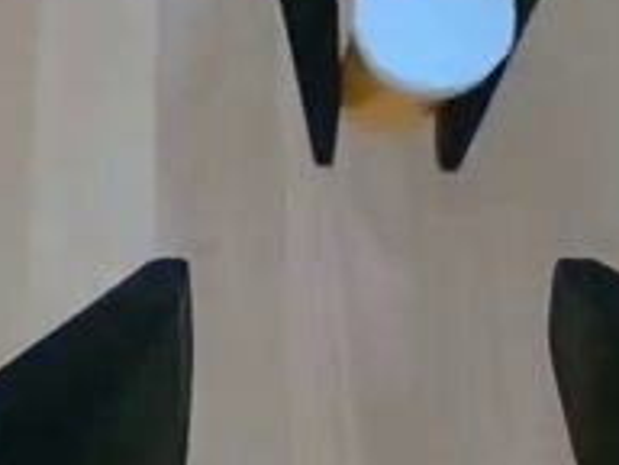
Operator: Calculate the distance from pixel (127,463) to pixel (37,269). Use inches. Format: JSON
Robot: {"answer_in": 12.4}
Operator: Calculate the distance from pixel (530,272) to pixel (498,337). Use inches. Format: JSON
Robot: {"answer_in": 1.0}
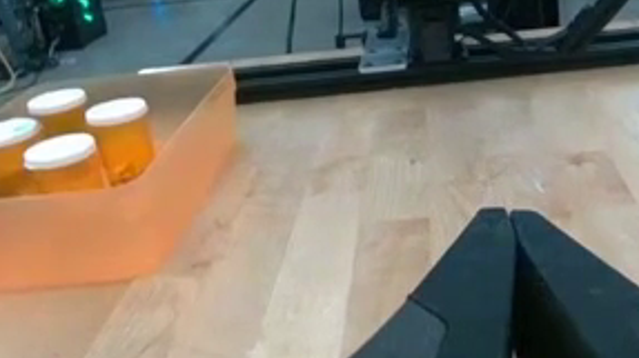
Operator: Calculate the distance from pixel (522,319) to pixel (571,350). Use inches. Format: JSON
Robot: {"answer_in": 0.7}
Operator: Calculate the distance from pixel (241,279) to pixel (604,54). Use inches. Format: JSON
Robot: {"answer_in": 18.1}
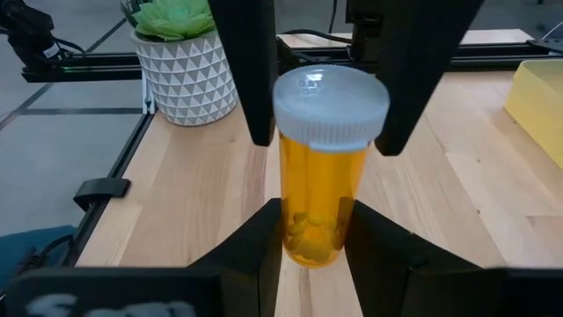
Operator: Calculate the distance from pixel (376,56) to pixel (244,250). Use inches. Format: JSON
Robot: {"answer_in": 20.1}
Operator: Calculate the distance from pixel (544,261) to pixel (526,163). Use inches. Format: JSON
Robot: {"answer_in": 5.5}
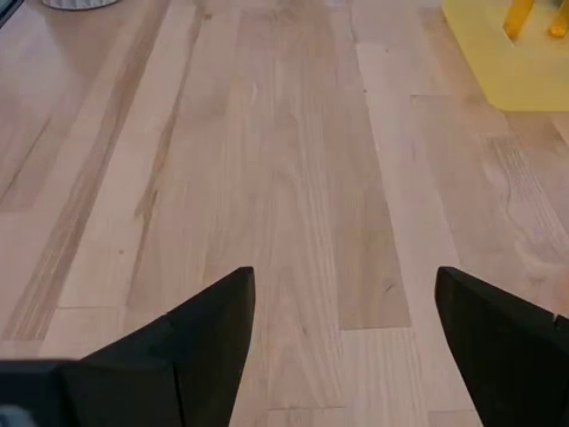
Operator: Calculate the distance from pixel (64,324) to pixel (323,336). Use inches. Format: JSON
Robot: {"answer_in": 6.5}
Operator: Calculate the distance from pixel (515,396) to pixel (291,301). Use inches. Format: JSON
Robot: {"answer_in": 7.7}
